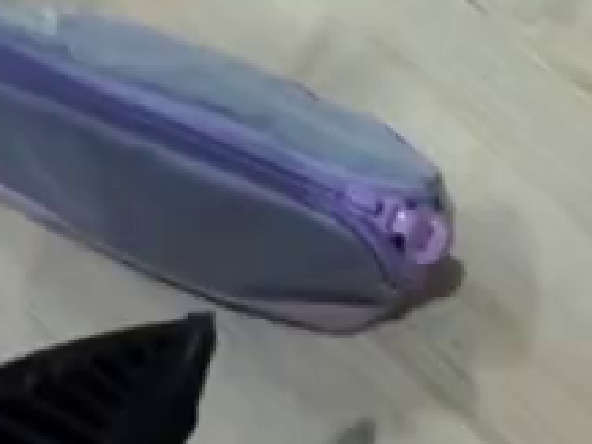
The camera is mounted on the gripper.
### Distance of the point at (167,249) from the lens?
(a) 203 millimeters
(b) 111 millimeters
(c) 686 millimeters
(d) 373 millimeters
(d)

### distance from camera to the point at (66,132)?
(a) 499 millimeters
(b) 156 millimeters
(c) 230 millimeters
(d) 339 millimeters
(d)

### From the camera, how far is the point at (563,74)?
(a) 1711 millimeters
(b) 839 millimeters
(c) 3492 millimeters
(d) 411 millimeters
(d)

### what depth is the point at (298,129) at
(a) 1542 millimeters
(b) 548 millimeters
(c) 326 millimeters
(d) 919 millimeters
(c)

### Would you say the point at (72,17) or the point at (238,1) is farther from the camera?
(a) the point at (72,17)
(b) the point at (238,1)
(b)

